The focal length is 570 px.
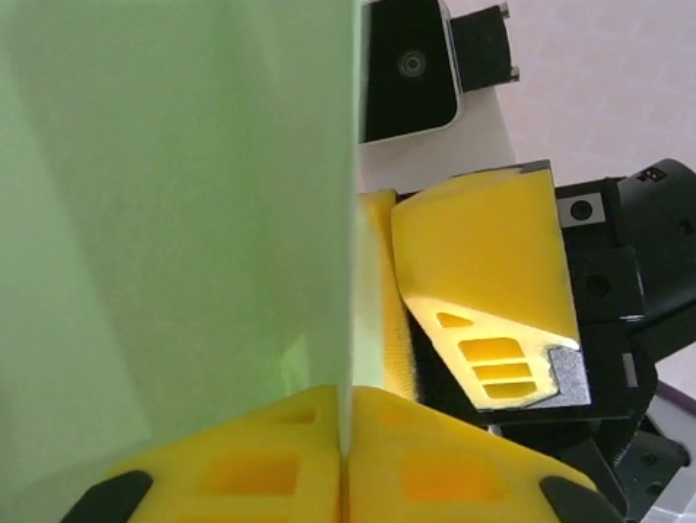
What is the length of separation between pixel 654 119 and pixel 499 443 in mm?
697

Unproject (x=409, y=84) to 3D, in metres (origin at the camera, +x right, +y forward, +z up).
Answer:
(0.019, 0.173, 0.054)

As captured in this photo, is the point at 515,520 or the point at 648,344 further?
the point at 648,344

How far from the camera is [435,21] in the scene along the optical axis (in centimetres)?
16.6

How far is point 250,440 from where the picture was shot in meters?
0.072

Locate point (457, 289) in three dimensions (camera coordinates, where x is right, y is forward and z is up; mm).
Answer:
(18, 95, -5)

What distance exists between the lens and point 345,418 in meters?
0.075

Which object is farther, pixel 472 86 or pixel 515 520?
pixel 472 86

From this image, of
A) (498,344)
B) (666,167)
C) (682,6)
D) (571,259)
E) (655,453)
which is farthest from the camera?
(682,6)

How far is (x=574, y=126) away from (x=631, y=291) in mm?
589

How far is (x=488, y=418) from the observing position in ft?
0.469

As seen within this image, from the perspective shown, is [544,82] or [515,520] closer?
[515,520]

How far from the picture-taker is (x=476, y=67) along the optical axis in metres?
0.173

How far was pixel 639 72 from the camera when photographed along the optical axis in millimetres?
657

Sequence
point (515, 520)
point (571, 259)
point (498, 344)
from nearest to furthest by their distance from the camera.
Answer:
1. point (515, 520)
2. point (498, 344)
3. point (571, 259)

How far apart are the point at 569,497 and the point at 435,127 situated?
13.2 centimetres

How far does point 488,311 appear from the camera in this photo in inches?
3.75

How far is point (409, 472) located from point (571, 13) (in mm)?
740

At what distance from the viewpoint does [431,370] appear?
13.3 cm

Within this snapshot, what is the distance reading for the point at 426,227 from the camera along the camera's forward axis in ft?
0.318

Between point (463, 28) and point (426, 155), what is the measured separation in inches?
1.58

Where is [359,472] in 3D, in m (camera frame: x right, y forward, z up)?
(0.001, 0.065, -0.024)
